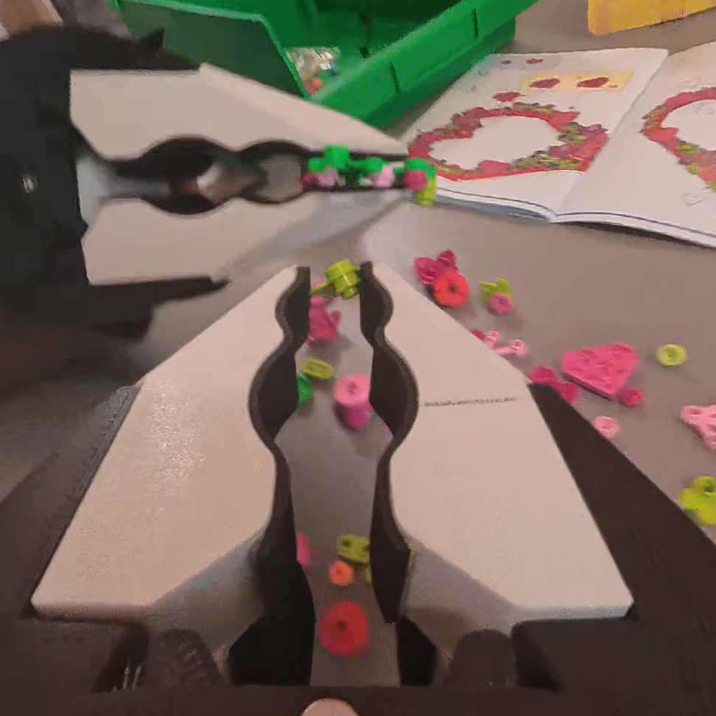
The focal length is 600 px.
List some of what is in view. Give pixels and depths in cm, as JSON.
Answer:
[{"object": "stem", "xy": [356, 174], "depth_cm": 16.6}, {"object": "open instruction booklet", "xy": [702, 145], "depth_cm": 29.6}]

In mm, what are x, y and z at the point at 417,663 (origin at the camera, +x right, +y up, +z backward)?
(16, -90, -184)

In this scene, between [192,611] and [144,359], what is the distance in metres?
0.263

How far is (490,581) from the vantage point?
0.069m

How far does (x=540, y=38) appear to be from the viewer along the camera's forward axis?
0.434 metres

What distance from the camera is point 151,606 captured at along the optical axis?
6.5cm

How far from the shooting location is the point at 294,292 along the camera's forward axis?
0.397ft

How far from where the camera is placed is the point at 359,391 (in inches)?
9.49

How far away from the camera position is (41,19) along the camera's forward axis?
240.9 centimetres

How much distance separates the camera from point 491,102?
0.386 meters

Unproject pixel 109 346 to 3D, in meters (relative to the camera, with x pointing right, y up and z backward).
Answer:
(-0.140, 0.008, -0.326)

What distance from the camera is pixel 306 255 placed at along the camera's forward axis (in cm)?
33.2
